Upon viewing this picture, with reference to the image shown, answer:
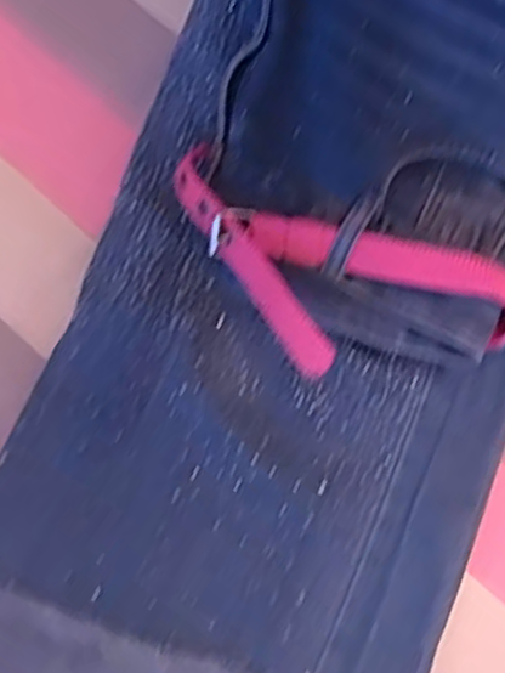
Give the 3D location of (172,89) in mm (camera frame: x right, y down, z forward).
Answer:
(-53, -166, 535)

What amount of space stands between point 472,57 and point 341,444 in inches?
10.30

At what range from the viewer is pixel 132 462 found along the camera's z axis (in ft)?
1.782

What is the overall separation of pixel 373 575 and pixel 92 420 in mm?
206

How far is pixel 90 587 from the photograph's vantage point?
53.3cm

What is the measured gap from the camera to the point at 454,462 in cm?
53.4

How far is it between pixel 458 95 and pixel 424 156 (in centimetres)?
4.3

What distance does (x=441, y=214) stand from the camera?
49.6cm

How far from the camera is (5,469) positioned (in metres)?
0.533

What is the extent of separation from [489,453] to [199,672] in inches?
8.94

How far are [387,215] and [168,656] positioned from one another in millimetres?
304

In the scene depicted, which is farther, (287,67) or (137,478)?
(137,478)

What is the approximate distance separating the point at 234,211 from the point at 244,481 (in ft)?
0.576

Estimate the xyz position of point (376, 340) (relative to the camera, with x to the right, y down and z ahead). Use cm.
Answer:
(7.9, 0.2, 50.7)

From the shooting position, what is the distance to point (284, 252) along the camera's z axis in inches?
19.73

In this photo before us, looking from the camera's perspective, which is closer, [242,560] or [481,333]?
[481,333]

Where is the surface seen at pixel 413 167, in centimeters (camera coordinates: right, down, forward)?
(10.1, -10.7, 49.6)

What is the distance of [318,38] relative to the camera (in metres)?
0.489

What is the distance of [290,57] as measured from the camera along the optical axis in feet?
1.612

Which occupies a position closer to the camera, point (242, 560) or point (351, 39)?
point (351, 39)

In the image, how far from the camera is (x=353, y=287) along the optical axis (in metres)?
0.497
